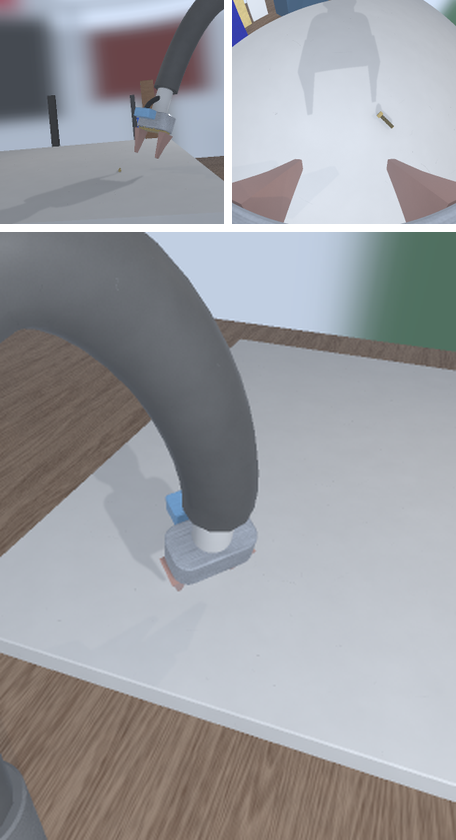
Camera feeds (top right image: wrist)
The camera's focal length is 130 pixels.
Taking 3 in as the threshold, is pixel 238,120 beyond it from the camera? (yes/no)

Yes

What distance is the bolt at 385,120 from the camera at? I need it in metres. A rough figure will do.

0.14 m

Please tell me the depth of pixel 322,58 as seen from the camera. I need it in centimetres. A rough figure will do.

17 cm

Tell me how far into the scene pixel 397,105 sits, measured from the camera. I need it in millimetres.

161 mm

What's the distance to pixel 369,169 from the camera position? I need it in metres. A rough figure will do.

0.13 m

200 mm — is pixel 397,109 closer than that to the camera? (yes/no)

Yes

